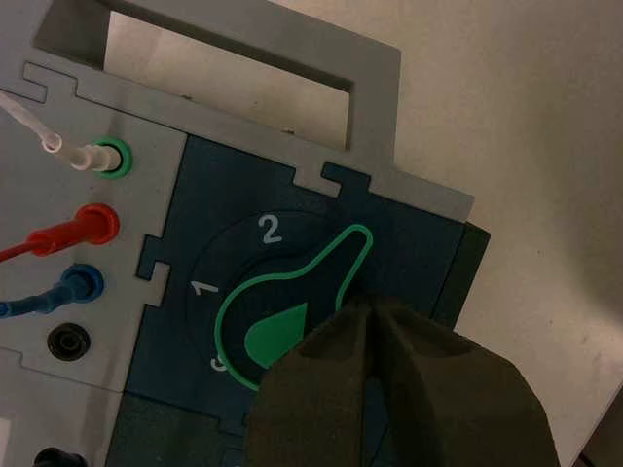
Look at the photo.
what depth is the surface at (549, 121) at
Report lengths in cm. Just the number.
22
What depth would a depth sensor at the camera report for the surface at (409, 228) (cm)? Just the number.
15
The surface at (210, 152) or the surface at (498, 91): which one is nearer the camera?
surface at (210, 152)
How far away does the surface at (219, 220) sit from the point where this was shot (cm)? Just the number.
15
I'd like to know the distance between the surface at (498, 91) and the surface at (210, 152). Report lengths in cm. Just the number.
16
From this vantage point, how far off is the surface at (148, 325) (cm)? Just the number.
16
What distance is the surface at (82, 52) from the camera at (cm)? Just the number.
16
